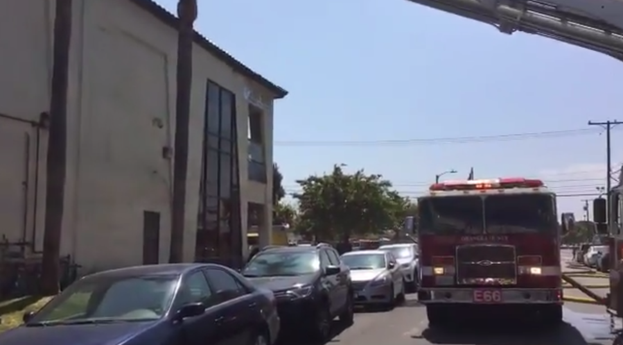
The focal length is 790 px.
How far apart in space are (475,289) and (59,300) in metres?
7.67

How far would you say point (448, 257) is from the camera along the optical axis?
14086 millimetres

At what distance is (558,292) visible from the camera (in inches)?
533

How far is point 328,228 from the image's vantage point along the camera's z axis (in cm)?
5188

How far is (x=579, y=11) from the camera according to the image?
13.6 metres

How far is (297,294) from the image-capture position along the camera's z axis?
1285cm

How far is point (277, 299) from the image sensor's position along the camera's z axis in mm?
12758

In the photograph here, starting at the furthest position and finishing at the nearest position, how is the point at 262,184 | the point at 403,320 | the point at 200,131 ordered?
the point at 262,184 → the point at 200,131 → the point at 403,320

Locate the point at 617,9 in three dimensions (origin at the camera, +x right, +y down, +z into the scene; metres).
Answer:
(4.99, -2.65, 12.92)

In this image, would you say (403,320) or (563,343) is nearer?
(563,343)

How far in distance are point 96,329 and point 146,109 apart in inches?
590

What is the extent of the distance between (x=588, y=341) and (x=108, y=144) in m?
12.3

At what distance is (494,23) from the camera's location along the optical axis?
15352 mm

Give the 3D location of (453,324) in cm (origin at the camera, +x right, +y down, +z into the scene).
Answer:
(274, 293, 1530)

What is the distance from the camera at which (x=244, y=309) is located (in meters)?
9.38

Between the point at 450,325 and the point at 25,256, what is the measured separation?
8831mm

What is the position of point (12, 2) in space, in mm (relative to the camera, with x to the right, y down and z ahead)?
(-6226, -3531, 16484)

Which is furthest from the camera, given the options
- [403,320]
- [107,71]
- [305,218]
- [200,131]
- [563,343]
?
[305,218]

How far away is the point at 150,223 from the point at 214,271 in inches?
529

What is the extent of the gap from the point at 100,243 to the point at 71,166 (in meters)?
2.27

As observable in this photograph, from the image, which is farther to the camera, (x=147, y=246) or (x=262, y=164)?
(x=262, y=164)

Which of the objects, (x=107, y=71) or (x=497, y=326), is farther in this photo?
(x=107, y=71)

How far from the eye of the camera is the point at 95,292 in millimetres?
8492
